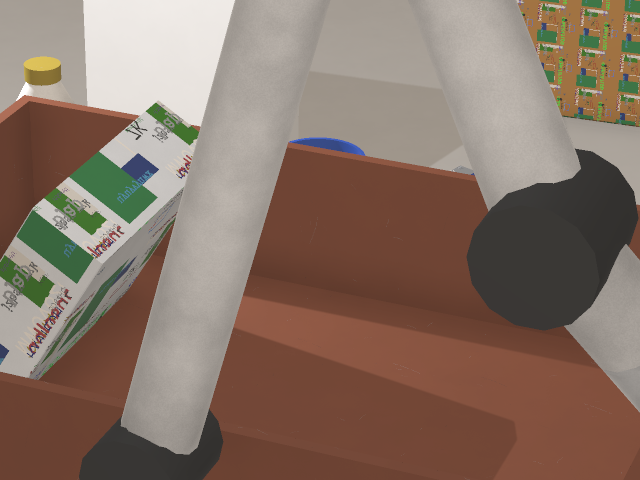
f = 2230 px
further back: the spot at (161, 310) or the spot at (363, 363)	spot at (363, 363)
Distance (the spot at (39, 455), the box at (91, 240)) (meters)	0.17
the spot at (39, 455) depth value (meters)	1.41
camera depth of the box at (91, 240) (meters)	1.51
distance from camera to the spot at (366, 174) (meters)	1.70
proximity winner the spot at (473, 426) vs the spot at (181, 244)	spot at (181, 244)
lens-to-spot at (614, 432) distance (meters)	1.57
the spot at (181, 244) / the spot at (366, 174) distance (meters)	0.52
